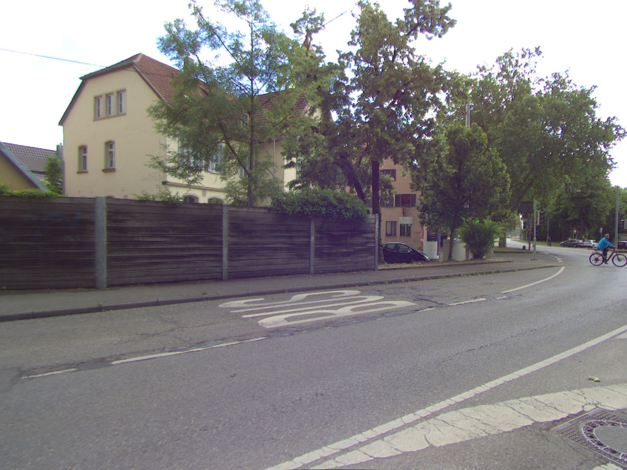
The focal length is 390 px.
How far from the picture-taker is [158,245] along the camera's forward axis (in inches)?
396

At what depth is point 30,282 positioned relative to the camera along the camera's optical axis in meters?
8.93

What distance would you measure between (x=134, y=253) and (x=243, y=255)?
2886 millimetres

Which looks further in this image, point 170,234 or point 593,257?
point 593,257

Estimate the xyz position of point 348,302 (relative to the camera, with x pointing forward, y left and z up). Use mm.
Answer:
(8499, -775, -1441)

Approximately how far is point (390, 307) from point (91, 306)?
19.3 feet

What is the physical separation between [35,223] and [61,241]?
63 centimetres

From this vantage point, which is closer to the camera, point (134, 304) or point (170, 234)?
point (134, 304)

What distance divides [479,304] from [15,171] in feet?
60.7

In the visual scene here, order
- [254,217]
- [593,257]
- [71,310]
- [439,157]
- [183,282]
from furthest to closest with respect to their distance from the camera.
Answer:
[593,257]
[439,157]
[254,217]
[183,282]
[71,310]

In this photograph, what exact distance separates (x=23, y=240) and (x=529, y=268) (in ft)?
58.5

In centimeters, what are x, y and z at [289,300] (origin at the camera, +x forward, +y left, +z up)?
(858, 53, -141)

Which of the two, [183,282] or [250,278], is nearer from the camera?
[183,282]

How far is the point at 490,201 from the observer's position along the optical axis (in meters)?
19.0

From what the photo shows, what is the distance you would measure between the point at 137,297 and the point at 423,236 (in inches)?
886

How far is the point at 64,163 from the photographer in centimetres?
2700

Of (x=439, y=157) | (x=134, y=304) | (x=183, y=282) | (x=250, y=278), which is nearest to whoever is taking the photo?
(x=134, y=304)

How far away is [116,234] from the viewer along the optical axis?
31.2 feet

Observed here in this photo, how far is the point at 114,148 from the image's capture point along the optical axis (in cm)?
2418

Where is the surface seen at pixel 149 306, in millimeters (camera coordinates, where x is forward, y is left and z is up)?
(7822, 3228, -1366)

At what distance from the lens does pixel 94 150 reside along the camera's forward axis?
2519cm

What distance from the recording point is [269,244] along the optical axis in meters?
11.9

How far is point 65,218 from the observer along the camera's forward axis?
9105 mm
